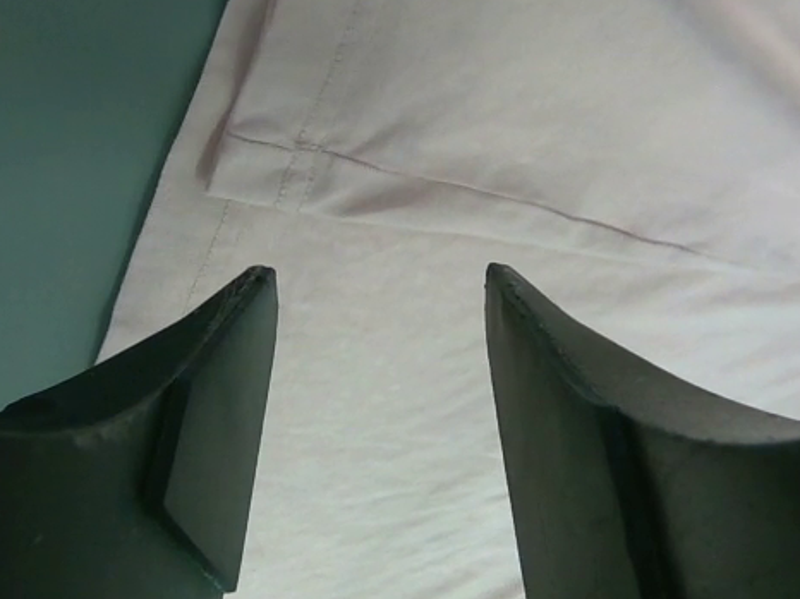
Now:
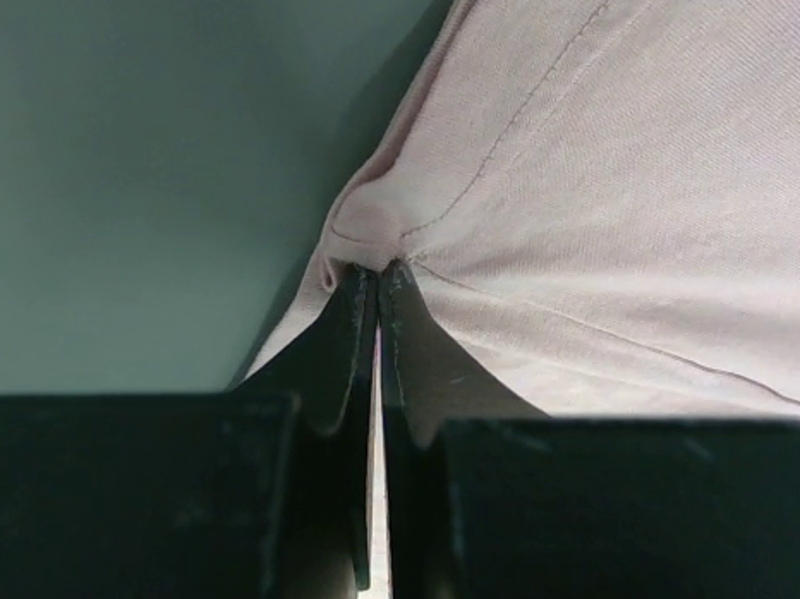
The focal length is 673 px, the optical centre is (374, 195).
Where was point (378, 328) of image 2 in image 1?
on the gripper
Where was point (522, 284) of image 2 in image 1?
[360, 175]
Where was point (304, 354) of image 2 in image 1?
on the gripper
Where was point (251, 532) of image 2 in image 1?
on the gripper
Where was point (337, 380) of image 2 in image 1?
on the gripper
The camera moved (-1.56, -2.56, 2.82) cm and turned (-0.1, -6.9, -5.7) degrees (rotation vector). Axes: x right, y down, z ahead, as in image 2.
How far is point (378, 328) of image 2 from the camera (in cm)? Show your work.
Match in image 1: it moves with the camera, so can't triangulate
Depth ≈ 10.7 cm
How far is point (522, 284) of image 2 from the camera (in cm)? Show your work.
Match in image 1: (360, 175)
Lens distortion: small
With the camera's turn undone = (360, 175) rotated by (0.1, 6.9, 5.7) degrees = (443, 176)
Parallax in y = 176 - 284 = -108 px
Pixels from centre = 176 - 195 = -19 px
Depth = (focal length * move down - pixels from centre * move ahead) / parallax = (673 * (-2.56) - (-19) * 2.82) / (-108) = (-1722.88 - (-53.58)) / (-108) = -1669.3 / (-108) = 15.5 cm
